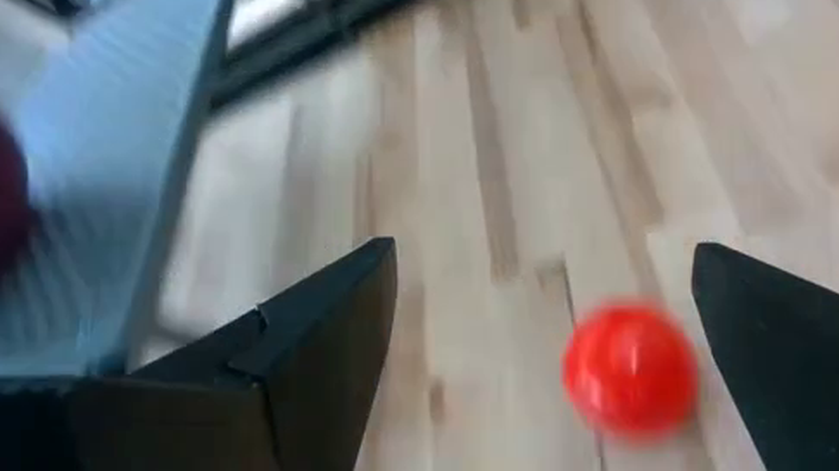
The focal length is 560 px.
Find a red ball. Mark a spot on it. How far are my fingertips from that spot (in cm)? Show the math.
Where the fingertips would meet: at (547, 263), depth ≈ 11.0 cm
Red ball: at (629, 370), depth ≈ 21.2 cm
Forward = object depth - fingertip depth = 21.2 - 11.0 = 10.2 cm
Right of the fingertips ≈ 4.1 cm
Down from the fingertips ≈ 5.9 cm
Straight-line distance = √(forward² + right² + down²) = √(10.2² + 4.1² + 5.9²) = 12.5 cm
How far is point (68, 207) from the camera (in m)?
0.299
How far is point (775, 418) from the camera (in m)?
0.081
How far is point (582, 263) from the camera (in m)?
0.291
